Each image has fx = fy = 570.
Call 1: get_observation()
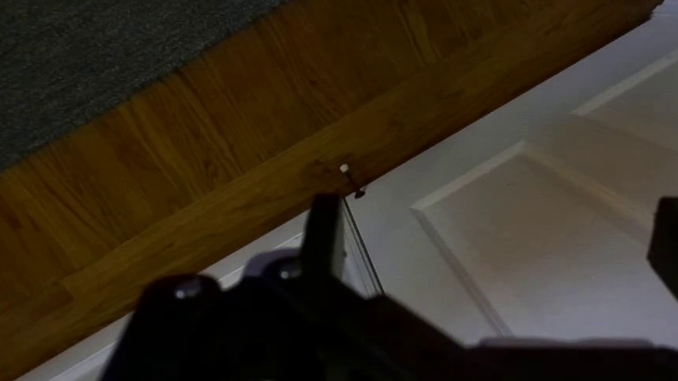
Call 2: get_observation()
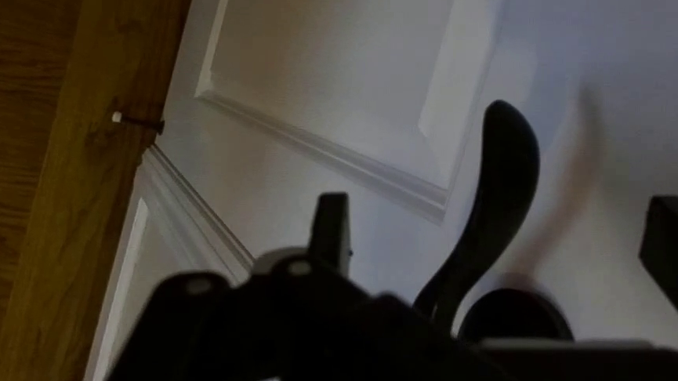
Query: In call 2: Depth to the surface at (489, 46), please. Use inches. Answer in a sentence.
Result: Looking through the camera, the surface at (489, 46) is about 11.8 inches away.
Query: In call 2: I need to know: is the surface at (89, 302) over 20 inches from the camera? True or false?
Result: true
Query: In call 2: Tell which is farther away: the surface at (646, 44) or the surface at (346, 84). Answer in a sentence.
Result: Out of the surface at (646, 44) and the surface at (346, 84), the one further from the camera is the surface at (346, 84).
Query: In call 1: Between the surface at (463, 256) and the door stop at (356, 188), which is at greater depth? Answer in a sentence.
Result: Checking the surface at (463, 256) against the door stop at (356, 188), the farther from the camera turns out to be the door stop at (356, 188).
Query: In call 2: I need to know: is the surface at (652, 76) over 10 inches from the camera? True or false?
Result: false
